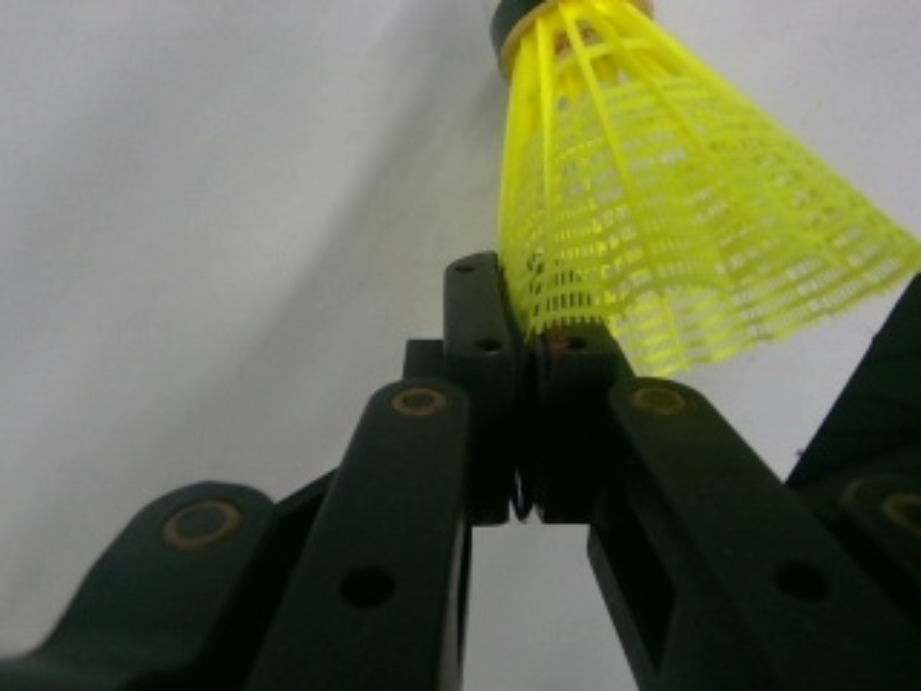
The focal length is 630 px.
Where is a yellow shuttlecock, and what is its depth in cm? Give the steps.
Pixel: (689, 237)
Opposite edges: (544, 330), (743, 99)
Apparent size = √((743 − 544)² + (330 − 99)²) = 305 px
Actual size ≈ 4.8 cm
Distance from the camera = focal length × actual size / apparent size = 630 × 4.8 / 305 = 9.9 cm
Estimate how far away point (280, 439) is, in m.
0.13
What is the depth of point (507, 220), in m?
0.10
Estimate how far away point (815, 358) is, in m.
0.16
